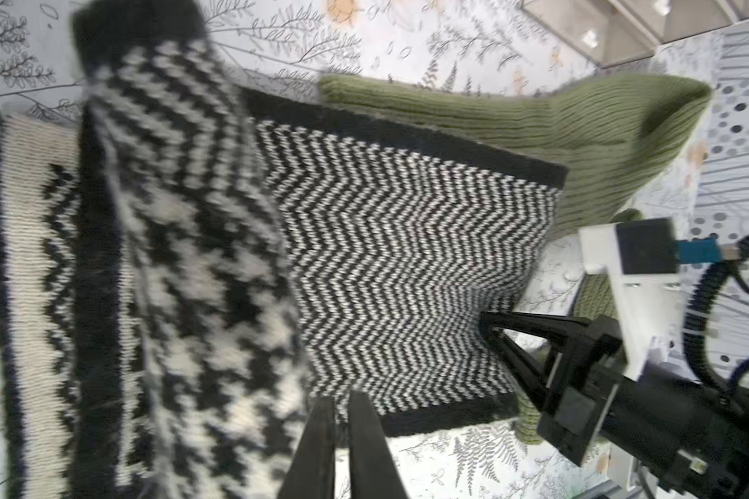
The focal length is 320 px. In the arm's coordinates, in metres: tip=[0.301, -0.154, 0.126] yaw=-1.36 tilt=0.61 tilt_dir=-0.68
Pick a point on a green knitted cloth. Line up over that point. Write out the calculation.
Green knitted cloth: at (611, 128)
Going straight down, the gripper lands at: (248, 296)
Error right in the image ≈ 0.374 m
Error up in the image ≈ 0.118 m
Image right, in the arm's axes = (cos(yaw), sin(yaw)) = (cos(-1.36), sin(-1.36)) = (0.209, -0.978)
Image up, in the arm's axes = (-sin(yaw), cos(yaw)) = (0.978, 0.209)
Move = error right × image right + error up × image up = 0.374 × (0.209, -0.978) + 0.118 × (0.978, 0.209) = (0.194, -0.341) m
Target = tip + move = (0.301, -0.154) + (0.194, -0.341) = (0.495, -0.495) m
Length of the move = √(0.194² + (-0.341)²) = 0.392 m
Lined up before moving (within 0.02 m)? 0.392 ≥ 0.02, so no
